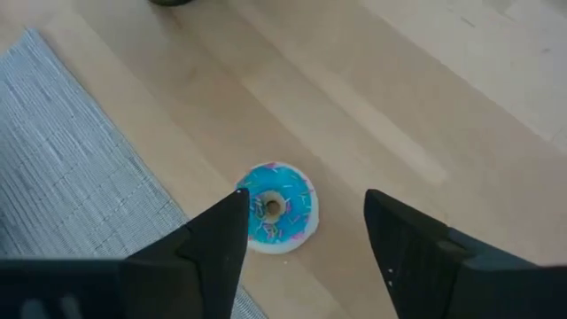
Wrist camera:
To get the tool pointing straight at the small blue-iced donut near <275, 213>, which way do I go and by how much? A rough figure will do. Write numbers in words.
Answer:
Left one centimetre; down three centimetres.
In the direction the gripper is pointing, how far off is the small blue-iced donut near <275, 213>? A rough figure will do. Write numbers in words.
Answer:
Four centimetres.
